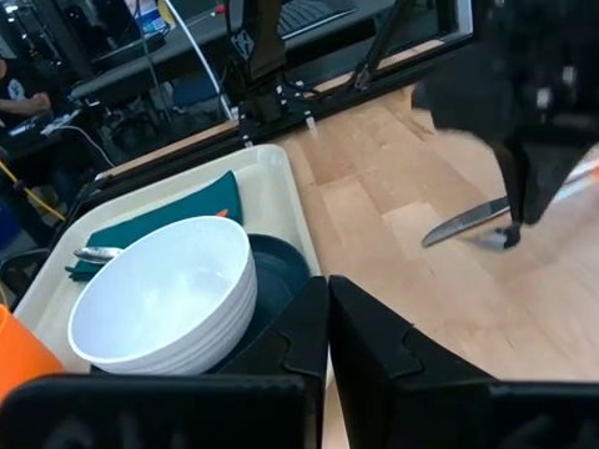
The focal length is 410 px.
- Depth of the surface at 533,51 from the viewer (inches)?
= 8.7
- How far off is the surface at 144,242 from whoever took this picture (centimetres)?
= 35.5
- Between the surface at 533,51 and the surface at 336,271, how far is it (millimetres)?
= 219
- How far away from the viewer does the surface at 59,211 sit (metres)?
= 1.903
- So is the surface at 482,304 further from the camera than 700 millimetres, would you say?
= no
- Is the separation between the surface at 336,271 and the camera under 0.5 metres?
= yes
